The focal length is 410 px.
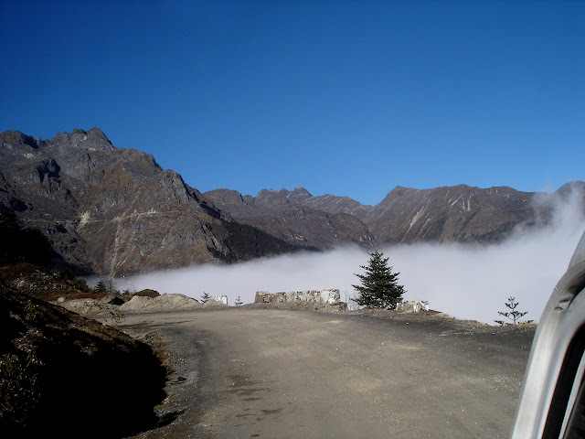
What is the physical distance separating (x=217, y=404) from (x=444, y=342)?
5.82 metres

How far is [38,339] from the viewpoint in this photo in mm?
7125

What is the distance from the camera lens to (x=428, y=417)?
576cm

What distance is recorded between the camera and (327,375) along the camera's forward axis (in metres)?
8.44

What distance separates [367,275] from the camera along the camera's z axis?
3994 cm

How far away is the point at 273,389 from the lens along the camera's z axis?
313 inches

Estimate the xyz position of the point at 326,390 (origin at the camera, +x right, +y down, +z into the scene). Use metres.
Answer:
(0.63, 3.13, 7.52)

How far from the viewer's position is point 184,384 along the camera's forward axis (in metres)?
9.08

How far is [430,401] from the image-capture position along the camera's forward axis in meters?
6.30

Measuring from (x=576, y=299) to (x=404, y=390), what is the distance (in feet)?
19.8

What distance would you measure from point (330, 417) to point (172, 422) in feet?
8.67

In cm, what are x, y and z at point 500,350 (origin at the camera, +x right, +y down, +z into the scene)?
(440, 277, 867)

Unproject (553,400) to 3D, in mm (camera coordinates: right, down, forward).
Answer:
(1066, 738, 1675)

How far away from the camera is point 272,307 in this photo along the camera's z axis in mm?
23156

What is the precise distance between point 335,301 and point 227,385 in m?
13.8

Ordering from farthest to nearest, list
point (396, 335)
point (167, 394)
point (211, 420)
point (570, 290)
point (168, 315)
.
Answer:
1. point (168, 315)
2. point (396, 335)
3. point (167, 394)
4. point (211, 420)
5. point (570, 290)

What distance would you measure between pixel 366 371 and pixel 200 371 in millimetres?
4147

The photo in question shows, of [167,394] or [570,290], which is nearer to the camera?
[570,290]

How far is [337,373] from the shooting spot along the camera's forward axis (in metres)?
8.48

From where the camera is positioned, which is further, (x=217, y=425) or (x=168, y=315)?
(x=168, y=315)

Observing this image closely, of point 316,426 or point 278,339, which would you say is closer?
point 316,426

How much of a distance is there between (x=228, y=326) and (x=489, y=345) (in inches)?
407

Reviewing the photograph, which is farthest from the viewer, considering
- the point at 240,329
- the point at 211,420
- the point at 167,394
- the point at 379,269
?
the point at 379,269
